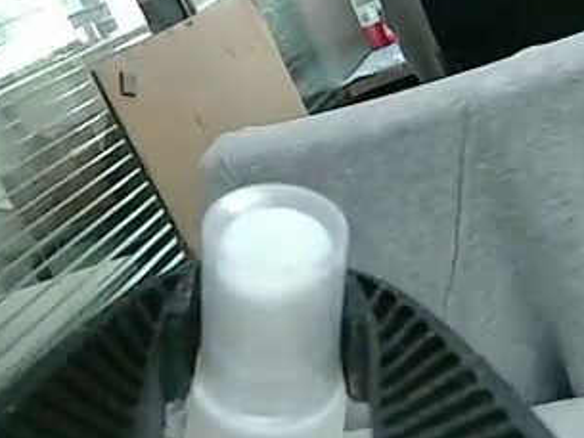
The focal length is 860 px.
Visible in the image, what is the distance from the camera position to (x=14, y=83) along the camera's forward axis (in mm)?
873

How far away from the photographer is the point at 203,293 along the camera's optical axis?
128mm

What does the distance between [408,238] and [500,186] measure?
61 mm

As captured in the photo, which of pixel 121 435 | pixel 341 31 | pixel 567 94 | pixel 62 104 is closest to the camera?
pixel 121 435

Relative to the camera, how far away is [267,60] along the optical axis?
1.157 m

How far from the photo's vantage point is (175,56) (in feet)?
3.349

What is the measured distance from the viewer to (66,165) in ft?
2.994

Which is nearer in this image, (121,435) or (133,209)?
(121,435)

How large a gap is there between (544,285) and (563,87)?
110mm

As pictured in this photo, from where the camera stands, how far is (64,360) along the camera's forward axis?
10.6cm

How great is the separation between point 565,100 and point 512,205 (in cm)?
6.0

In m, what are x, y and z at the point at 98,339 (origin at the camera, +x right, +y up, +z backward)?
(-0.024, -0.015, -0.110)

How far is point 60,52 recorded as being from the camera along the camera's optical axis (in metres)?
0.925

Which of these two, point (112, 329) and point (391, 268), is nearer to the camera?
point (112, 329)

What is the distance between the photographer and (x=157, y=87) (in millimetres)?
993

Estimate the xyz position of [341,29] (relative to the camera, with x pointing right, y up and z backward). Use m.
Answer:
(0.083, 0.317, -1.424)

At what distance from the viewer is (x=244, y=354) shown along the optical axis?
12.6 centimetres

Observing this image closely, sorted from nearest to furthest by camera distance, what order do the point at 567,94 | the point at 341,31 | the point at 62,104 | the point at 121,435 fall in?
the point at 121,435, the point at 567,94, the point at 62,104, the point at 341,31

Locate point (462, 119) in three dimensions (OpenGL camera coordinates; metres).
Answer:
(0.081, 0.047, -0.405)

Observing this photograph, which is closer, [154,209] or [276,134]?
[276,134]

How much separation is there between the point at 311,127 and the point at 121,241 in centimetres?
55.4

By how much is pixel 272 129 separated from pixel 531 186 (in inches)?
5.84

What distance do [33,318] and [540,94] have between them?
0.626 meters
